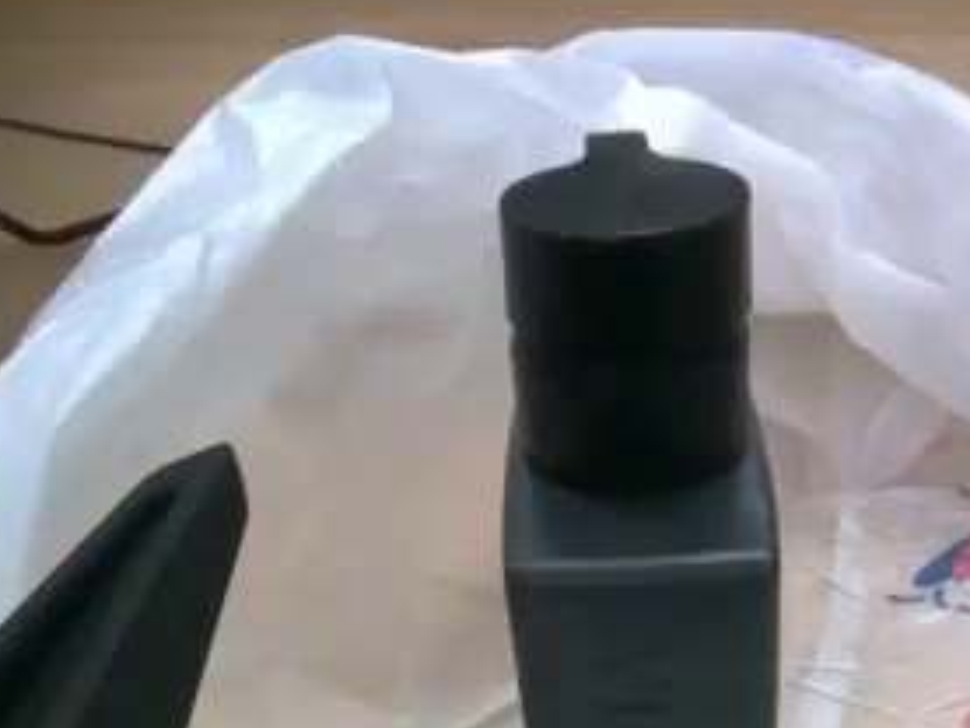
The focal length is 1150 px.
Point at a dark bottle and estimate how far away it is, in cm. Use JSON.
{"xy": [642, 530], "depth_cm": 14.0}
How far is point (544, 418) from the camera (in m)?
0.142
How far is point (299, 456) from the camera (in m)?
0.215
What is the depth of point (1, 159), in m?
0.519
